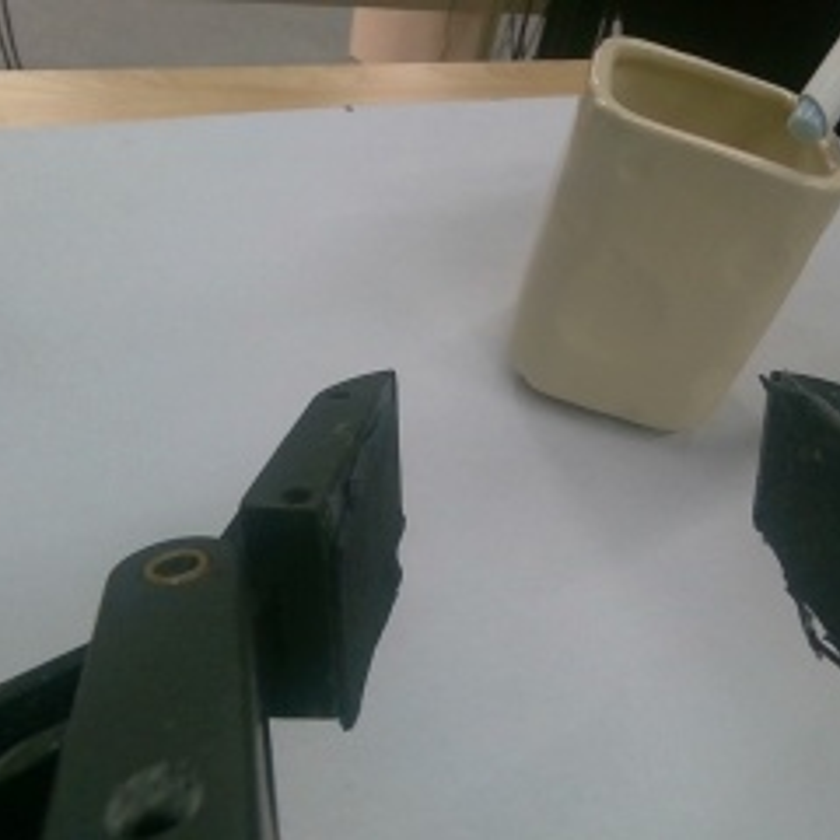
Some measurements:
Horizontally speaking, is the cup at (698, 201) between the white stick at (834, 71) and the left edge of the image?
yes
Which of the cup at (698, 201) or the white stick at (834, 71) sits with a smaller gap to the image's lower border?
the cup
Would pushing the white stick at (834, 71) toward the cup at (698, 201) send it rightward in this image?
no
